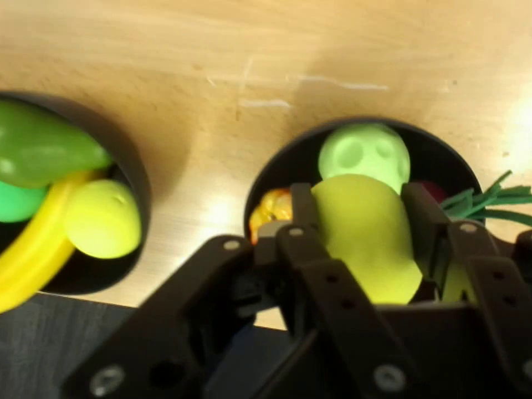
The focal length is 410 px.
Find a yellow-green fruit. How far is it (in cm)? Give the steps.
Location: (101, 218)
Edges: (91, 182), (112, 257)
Size in the image = √((112 - 91)² + (257 - 182)²) = 78 px
Actual size ≈ 5.8 cm
Distance = focal length · actual size / size in the image = 410 · 5.8 / 78 = 30.5 cm
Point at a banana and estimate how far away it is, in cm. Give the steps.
Location: (22, 269)
Edges: (17, 238), (55, 274)
Size in the image = √((55 - 17)² + (274 - 238)²) = 52 px
Actual size ≈ 4.0 cm
Distance = focal length · actual size / size in the image = 410 · 4.0 / 52 = 31.5 cm
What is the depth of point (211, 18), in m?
0.292
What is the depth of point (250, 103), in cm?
32.0
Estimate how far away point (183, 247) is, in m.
0.393
